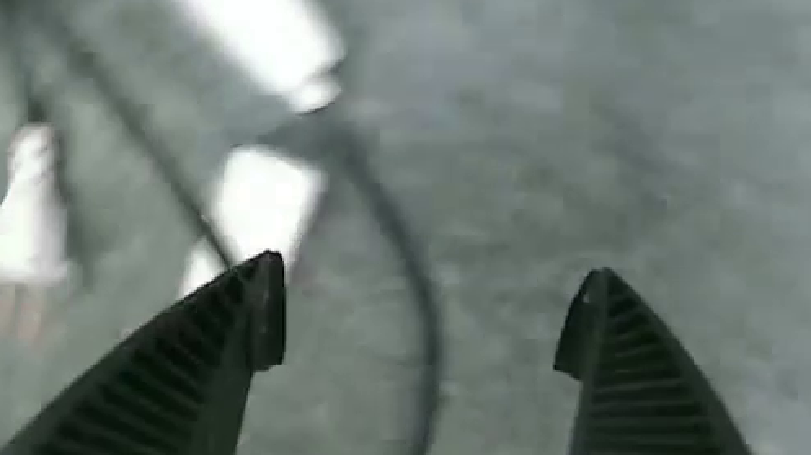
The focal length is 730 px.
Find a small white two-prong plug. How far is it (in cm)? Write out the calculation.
Location: (25, 258)
Endpoints: (6, 321), (56, 160)
Apparent size = √((56 − 6)² + (321 − 160)²) = 169 px
Actual size ≈ 4.6 cm
Distance = focal length × actual size ÷ apparent size = 730 × 4.6 ÷ 169 = 19.9 cm
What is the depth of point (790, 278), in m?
0.230
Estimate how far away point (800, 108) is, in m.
0.227
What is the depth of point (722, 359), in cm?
22.8
